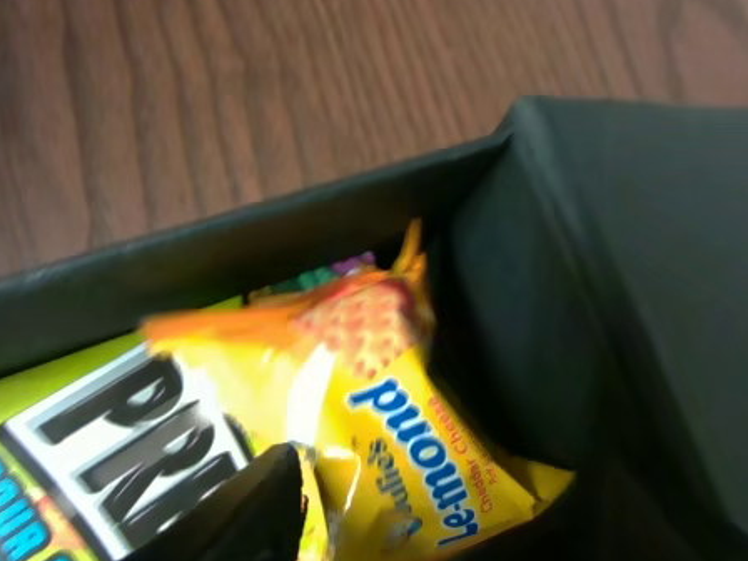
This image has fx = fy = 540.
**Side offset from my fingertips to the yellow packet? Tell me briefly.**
2.4 cm left to line up with the yellow packet.

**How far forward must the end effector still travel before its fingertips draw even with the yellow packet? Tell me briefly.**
Roughly 1.2 cm ahead of the tips.

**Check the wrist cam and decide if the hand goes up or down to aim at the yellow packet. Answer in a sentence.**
Camera frame says up.

